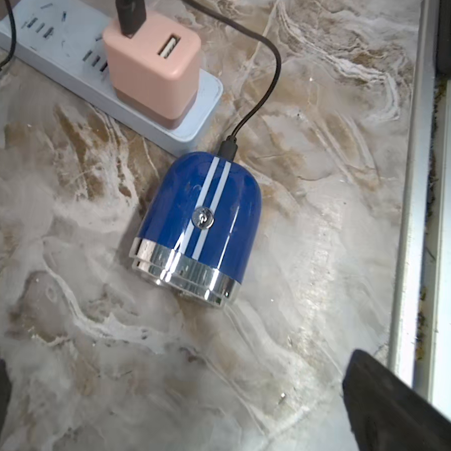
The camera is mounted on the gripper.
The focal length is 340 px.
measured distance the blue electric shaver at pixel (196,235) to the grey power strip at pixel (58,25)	145 mm
